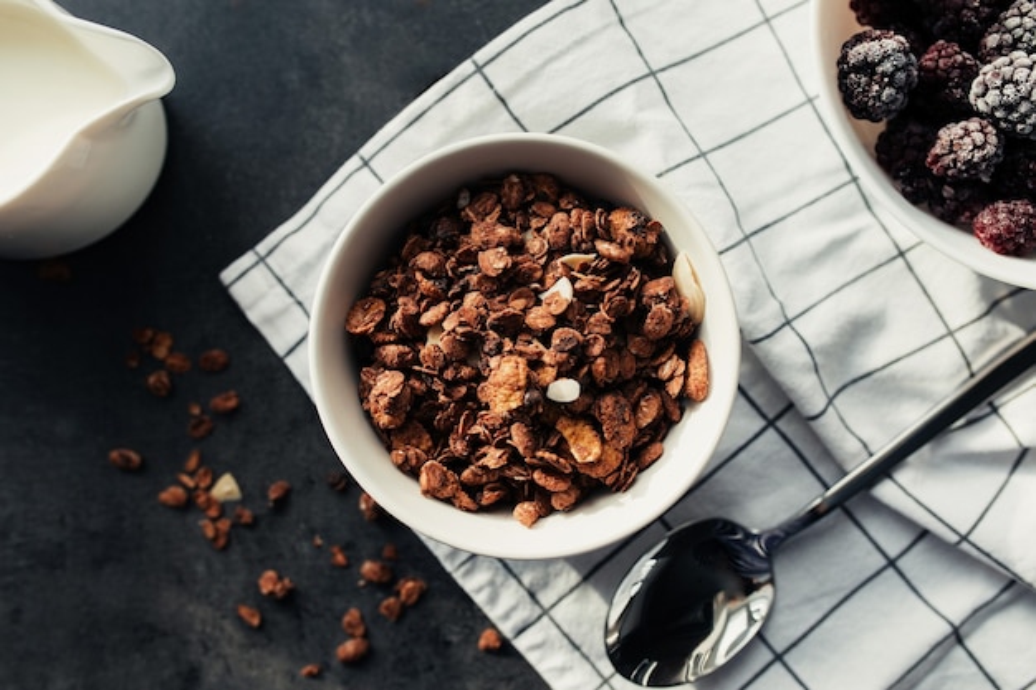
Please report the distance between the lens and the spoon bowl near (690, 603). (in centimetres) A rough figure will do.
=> 51 cm
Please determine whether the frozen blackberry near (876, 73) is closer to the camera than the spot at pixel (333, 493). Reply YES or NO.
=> YES
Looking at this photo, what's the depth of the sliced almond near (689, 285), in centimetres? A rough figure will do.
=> 45 cm
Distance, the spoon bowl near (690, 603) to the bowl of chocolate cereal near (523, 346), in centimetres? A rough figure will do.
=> 12 cm
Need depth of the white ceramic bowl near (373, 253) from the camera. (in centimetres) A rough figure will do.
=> 47 cm
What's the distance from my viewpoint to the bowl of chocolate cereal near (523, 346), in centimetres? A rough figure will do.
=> 44 cm
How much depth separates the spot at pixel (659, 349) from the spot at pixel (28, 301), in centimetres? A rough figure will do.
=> 8 cm
